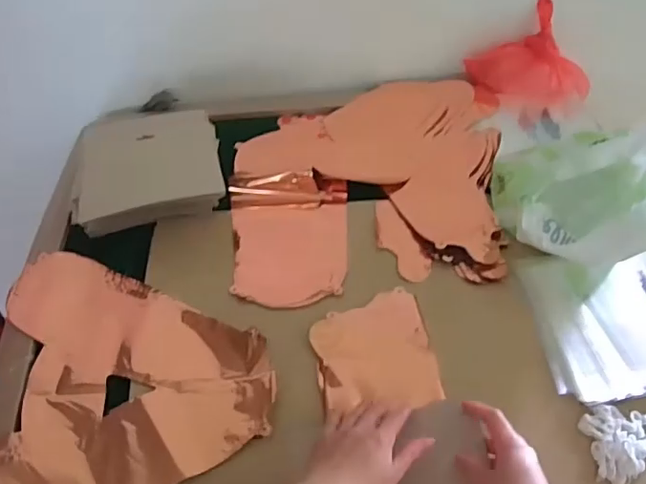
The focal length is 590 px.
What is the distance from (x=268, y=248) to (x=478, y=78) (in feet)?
1.66

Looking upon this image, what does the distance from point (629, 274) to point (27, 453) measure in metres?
0.77

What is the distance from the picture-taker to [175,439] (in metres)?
0.57

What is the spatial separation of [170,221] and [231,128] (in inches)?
9.51

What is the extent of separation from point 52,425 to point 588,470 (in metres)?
0.58

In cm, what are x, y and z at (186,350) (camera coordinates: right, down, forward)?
(-15.5, 12.3, 64.7)

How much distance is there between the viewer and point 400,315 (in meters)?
0.68

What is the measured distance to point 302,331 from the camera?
0.67 m

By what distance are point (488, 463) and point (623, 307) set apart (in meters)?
0.31

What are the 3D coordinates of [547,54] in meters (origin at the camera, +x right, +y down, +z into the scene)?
(0.404, -0.341, 0.972)

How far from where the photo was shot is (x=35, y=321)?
26.99 inches

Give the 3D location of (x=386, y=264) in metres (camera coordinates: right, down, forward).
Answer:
(0.080, 0.028, 0.737)

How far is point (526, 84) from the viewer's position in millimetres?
958

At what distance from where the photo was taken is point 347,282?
0.72 m

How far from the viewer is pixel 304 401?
600 millimetres

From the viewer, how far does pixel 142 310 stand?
697 millimetres

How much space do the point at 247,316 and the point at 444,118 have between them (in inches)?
19.63

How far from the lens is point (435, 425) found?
54.2 cm
